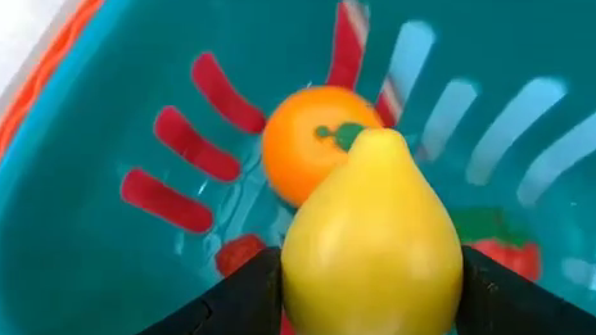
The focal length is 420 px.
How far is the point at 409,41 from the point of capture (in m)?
0.16

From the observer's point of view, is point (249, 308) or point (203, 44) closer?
point (249, 308)

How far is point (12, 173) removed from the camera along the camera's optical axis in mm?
113

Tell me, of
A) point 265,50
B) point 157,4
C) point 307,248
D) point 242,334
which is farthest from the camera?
point 265,50

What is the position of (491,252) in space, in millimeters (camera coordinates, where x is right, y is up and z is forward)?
(91, -40, 186)

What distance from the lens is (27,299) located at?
11.1 cm

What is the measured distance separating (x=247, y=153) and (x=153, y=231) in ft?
0.19

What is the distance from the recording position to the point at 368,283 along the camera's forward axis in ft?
0.27

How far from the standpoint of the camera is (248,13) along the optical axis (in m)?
0.17

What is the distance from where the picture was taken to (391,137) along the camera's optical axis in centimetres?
9.3

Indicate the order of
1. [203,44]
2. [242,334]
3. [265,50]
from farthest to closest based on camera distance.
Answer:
1. [265,50]
2. [203,44]
3. [242,334]

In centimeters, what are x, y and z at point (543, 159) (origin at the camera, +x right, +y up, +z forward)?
(11.0, 0.4, 17.8)

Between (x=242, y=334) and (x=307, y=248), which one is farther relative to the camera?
(x=307, y=248)

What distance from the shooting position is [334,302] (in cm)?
8.6

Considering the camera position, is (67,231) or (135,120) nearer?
(67,231)

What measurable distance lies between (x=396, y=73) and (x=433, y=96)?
0.02m

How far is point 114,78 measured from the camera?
0.14 metres

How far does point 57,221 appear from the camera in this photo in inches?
5.00

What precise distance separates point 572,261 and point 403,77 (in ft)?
0.38

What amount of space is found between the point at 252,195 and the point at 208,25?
0.08 m

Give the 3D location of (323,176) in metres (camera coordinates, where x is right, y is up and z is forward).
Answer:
(0.010, -0.004, 0.156)

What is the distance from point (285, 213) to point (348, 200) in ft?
0.36
